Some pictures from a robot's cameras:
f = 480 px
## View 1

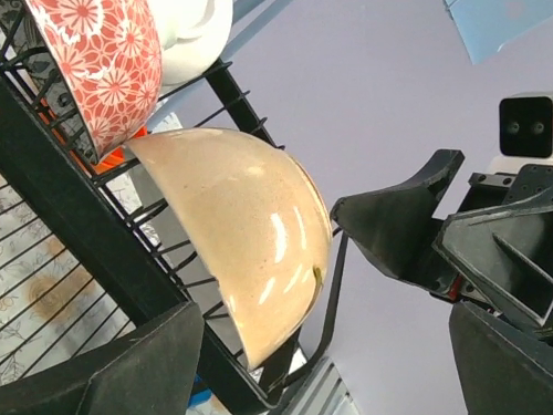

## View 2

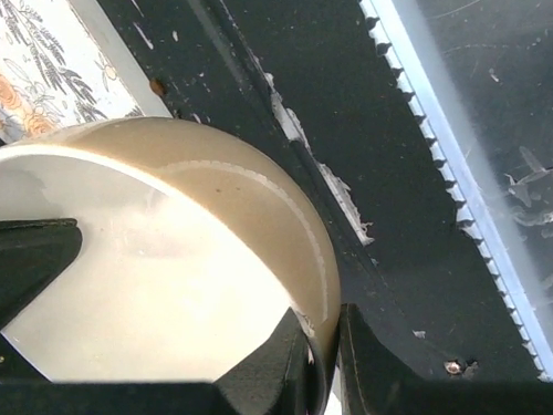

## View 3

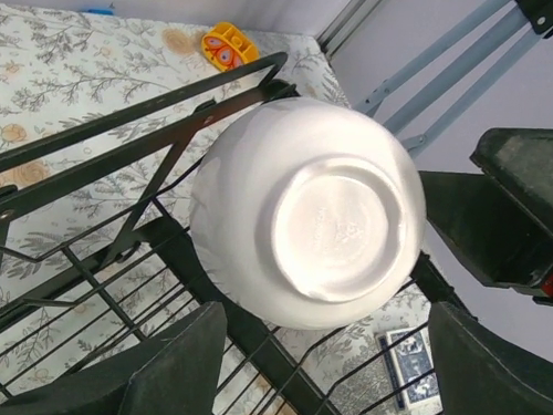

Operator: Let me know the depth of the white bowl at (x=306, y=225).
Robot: It's roughly 18.6 cm from the lens.
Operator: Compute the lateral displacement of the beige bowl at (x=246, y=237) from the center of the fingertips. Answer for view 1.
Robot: Close to 3.3 cm to the left.
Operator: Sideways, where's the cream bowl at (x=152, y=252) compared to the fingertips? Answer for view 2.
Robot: Just about 6.5 cm to the left.
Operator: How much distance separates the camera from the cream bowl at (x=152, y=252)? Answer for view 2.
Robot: About 17.4 cm.
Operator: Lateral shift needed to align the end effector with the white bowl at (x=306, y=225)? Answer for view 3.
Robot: Around 0.9 cm to the left.
